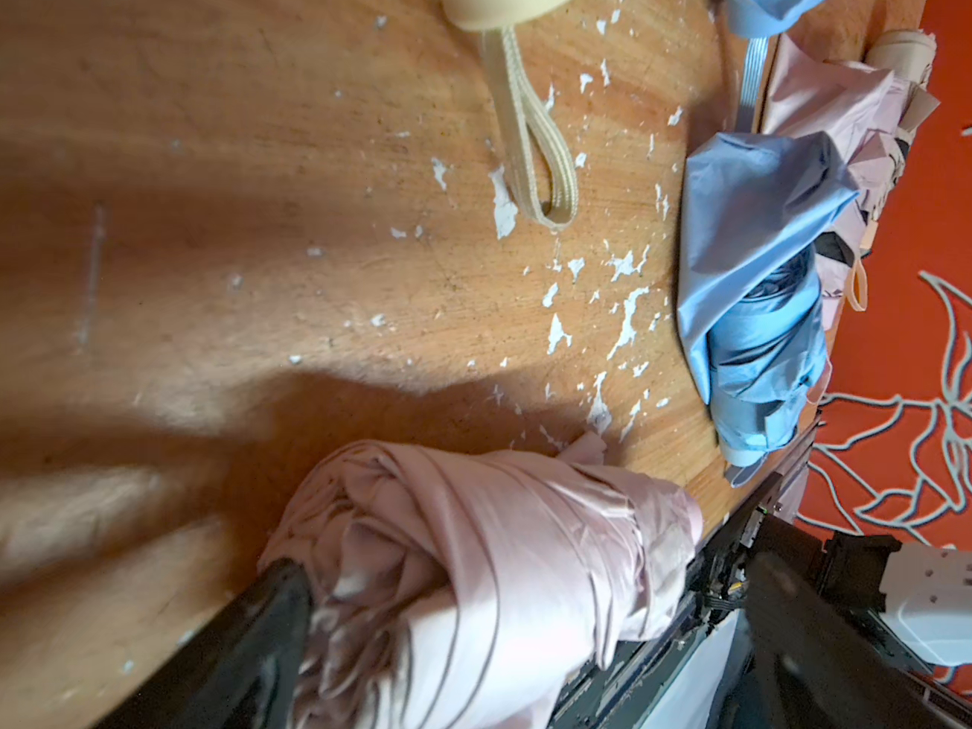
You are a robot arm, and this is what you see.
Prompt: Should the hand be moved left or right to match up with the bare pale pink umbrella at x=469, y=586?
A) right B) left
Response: B)

